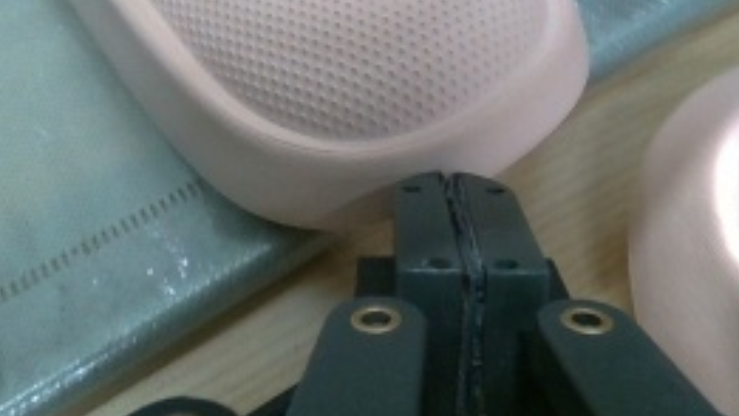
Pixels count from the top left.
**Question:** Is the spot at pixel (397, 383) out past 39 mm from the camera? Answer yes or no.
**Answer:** Yes

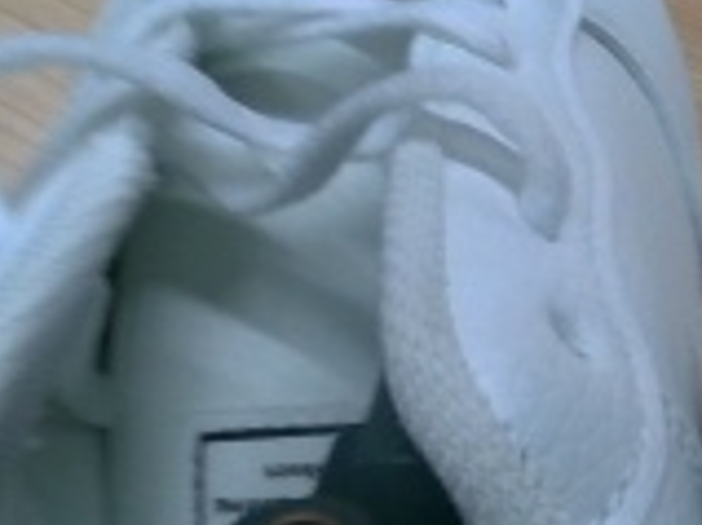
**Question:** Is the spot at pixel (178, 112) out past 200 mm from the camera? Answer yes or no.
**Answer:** No

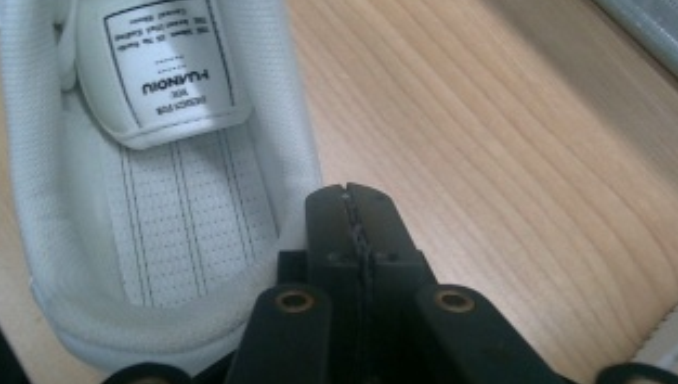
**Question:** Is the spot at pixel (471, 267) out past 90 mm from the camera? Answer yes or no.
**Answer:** Yes

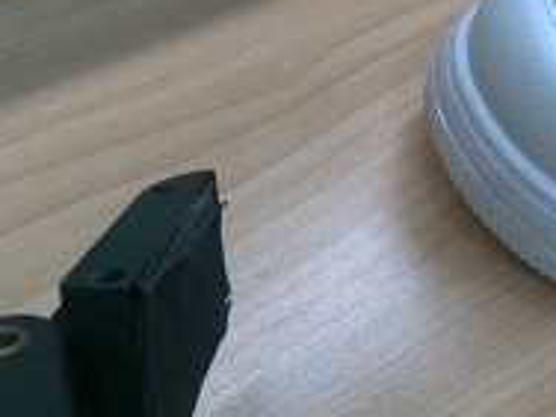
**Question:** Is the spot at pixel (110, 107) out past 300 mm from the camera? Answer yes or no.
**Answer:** No

